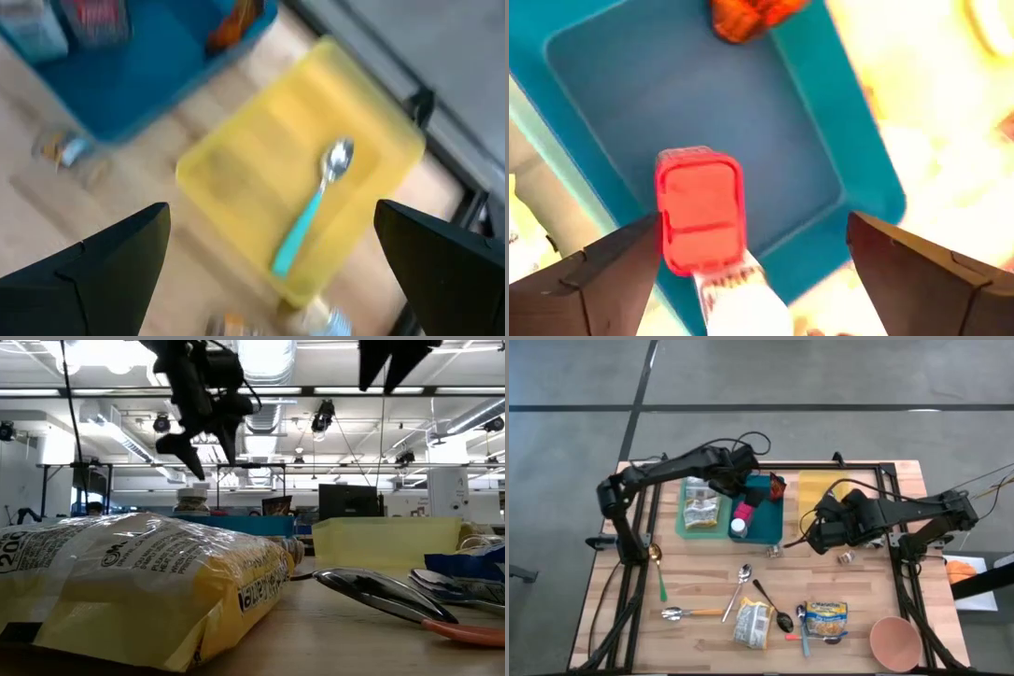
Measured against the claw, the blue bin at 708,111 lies left.
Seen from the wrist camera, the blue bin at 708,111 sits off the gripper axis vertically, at 0.6 inches up.
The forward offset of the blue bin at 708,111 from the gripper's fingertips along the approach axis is 6.0 inches.
